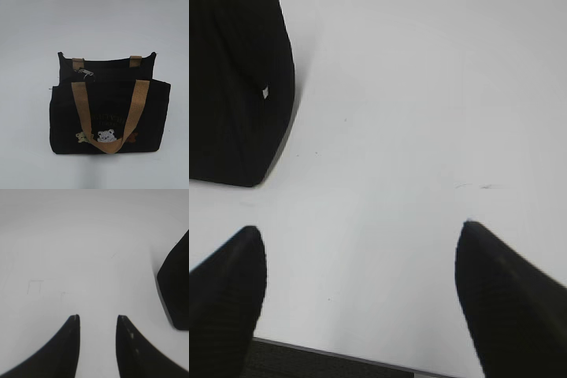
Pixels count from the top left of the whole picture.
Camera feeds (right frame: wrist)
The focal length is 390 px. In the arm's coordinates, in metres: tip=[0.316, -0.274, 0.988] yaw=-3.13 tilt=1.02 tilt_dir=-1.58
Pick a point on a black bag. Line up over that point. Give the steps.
Black bag: at (215, 86)
Spot straight below the gripper: (351, 368)
Offset right in the image: about -0.107 m
Offset up in the image: about 0.177 m
Image right, in the arm's axes = (cos(yaw), sin(yaw)) = (cos(-3.13), sin(-3.13)) = (-1.000, -0.012)
Image up, in the arm's axes = (-sin(yaw), cos(yaw)) = (0.012, -1.000)
Move = offset right * image right + offset up * image up = -0.107 * (-1.000, -0.012) + 0.177 * (0.012, -1.000) = (0.109, -0.176) m
Goal = tip + move = (0.316, -0.274) + (0.109, -0.176) = (0.425, -0.450) m
Length of the move = sqrt(0.109^2 + (-0.176)^2) = 0.207 m
Lined up to begin with (within 0.02 m)? 0.207 >= 0.02, so no
